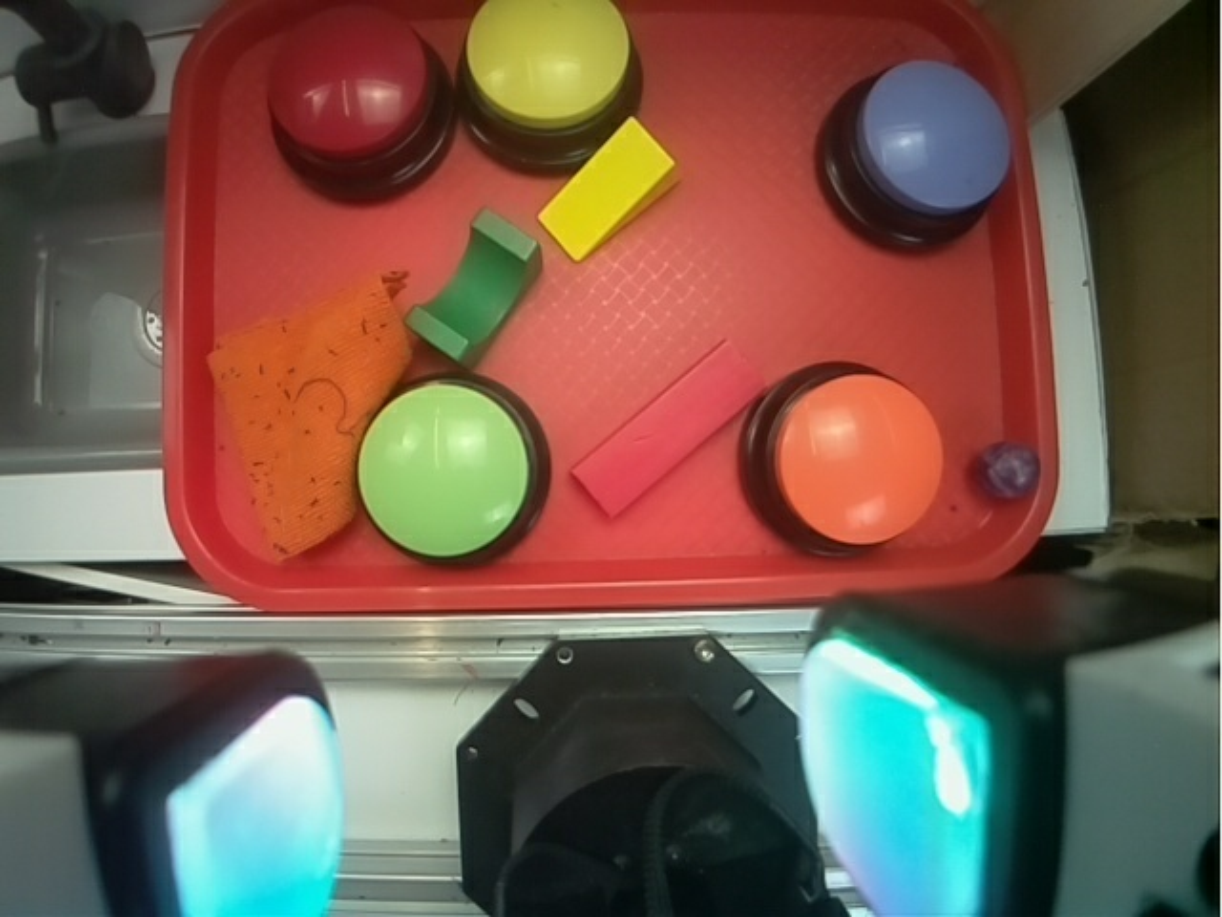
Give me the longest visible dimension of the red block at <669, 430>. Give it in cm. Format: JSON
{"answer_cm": 9.2}
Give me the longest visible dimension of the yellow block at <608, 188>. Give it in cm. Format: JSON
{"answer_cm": 6.1}
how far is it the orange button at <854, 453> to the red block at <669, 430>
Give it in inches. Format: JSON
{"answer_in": 3.0}
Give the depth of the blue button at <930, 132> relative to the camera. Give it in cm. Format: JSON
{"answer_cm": 26.2}
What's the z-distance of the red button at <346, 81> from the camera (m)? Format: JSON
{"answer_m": 0.261}
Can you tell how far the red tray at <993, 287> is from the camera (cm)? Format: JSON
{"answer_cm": 29.7}
